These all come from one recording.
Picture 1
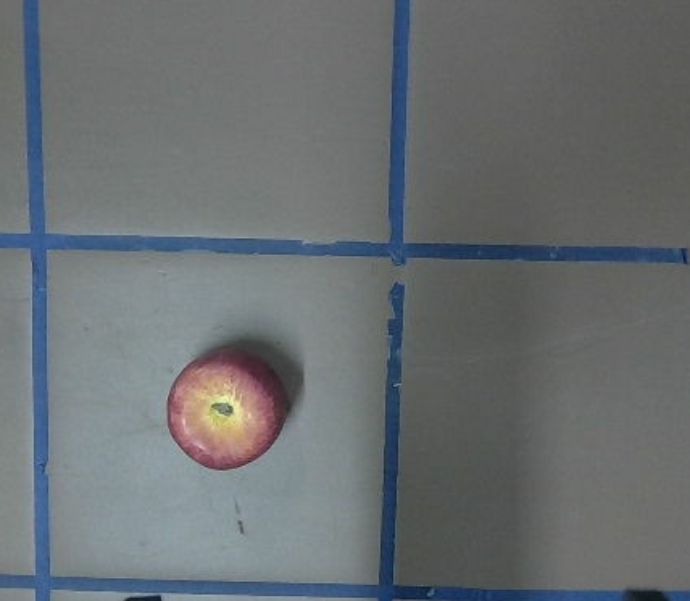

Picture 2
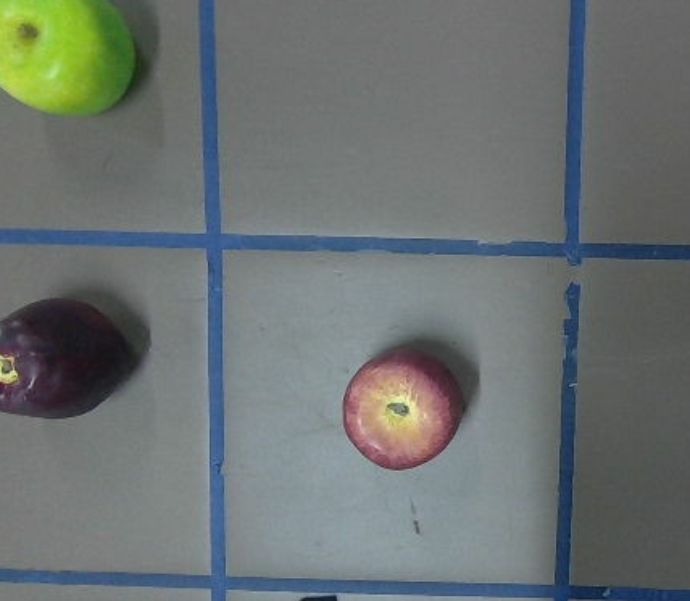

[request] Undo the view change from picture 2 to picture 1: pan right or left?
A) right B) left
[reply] B
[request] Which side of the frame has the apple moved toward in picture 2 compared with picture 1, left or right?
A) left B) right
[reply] B
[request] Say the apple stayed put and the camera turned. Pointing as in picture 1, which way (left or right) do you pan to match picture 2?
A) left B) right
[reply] A
